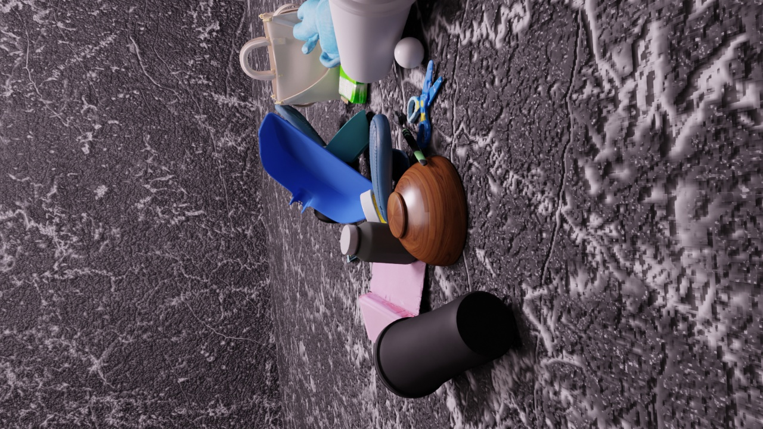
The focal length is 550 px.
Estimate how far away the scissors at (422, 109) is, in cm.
73.9
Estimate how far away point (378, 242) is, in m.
0.775
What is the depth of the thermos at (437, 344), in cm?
65.6
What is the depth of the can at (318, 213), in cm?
112.1
